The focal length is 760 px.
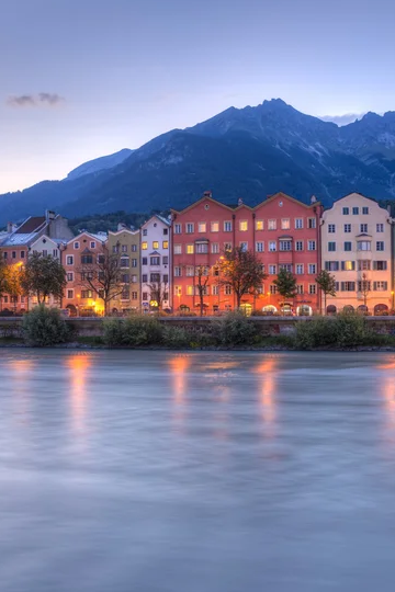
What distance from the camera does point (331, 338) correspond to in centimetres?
5468

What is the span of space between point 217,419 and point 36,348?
4390cm

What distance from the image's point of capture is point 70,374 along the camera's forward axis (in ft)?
136

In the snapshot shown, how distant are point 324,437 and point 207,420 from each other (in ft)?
15.8

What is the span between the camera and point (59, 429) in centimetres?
2167

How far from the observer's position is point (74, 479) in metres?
14.4

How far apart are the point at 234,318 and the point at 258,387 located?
24.7 metres

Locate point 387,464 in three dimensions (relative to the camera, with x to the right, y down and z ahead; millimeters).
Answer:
(3988, 3528, 15953)

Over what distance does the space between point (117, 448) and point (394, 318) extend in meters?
40.4

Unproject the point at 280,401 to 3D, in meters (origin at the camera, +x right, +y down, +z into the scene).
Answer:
(3.05, 3.90, 28.10)

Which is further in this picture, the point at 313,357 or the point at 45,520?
the point at 313,357

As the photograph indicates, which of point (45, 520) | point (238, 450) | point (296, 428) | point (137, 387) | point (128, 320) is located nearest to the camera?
point (45, 520)

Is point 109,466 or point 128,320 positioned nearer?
point 109,466

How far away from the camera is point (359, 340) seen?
177ft

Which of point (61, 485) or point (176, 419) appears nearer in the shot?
point (61, 485)

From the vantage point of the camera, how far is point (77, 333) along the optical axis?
6464 centimetres

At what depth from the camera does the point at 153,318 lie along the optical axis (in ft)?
198

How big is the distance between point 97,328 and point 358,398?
38.4 metres

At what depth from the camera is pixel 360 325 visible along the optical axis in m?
53.8

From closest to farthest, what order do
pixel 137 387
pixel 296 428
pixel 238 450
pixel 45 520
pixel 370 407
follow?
pixel 45 520 → pixel 238 450 → pixel 296 428 → pixel 370 407 → pixel 137 387

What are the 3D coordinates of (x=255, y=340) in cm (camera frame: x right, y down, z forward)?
(433, 334, 5739)

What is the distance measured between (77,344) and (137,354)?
9814mm

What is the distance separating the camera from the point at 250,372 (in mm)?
41048
